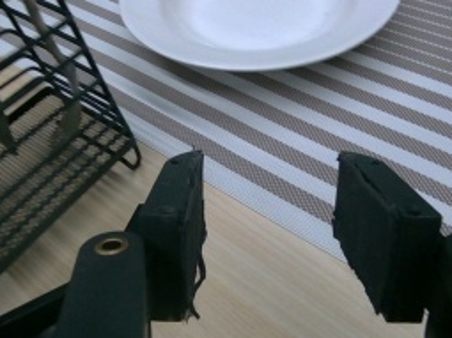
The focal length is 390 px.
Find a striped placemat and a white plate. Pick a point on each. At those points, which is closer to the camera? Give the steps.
Striped placemat: at (442, 98), depth ≈ 25.0 cm
White plate: at (243, 7), depth ≈ 31.9 cm
Compare the depths: 25.0 < 31.9
Closer to the camera: striped placemat
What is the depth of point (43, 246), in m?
0.210
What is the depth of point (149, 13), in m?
0.284
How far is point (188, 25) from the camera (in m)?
0.304
